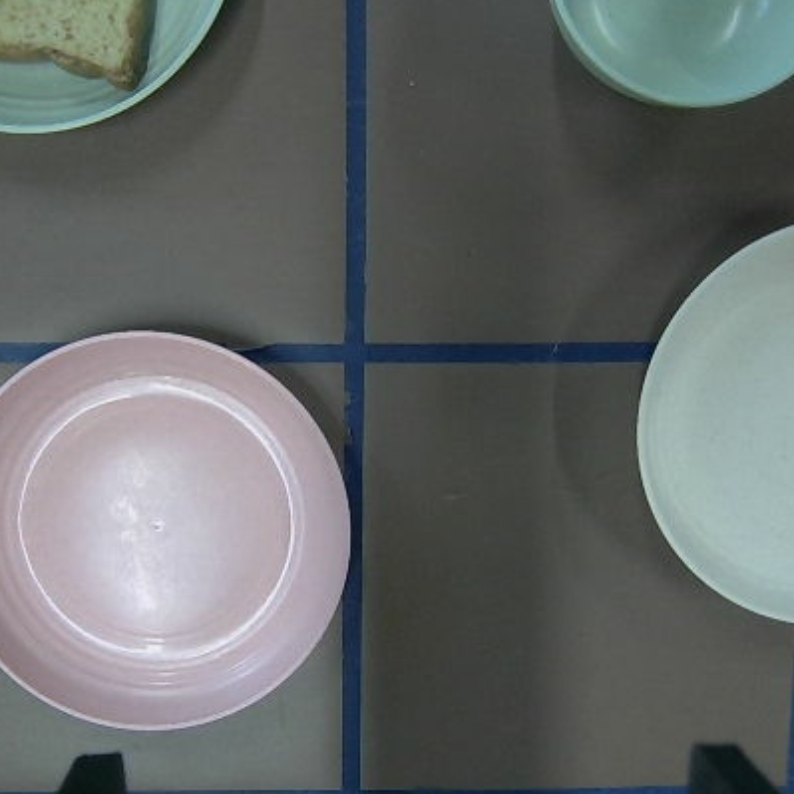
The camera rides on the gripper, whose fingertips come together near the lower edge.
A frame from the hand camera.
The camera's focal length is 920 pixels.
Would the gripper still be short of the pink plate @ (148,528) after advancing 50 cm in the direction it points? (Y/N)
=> N
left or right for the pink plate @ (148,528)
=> left
